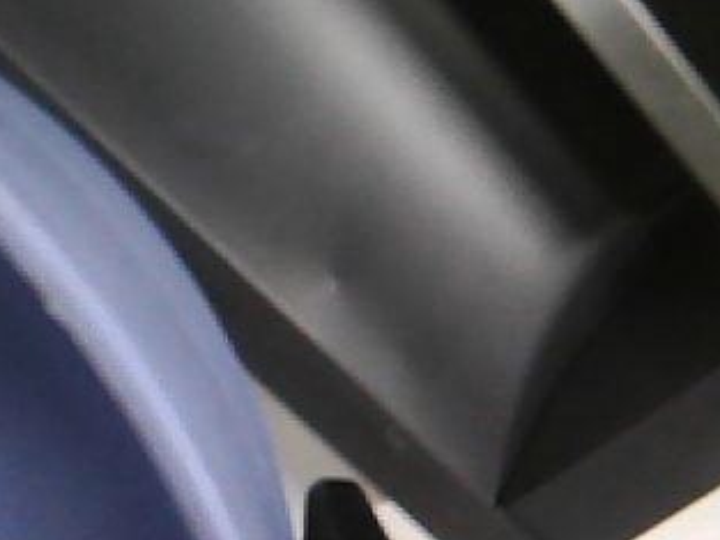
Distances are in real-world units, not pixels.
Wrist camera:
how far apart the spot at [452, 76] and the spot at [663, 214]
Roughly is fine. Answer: 7 centimetres
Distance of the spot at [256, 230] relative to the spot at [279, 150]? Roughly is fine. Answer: 2 centimetres
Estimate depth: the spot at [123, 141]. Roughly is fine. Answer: 28 centimetres
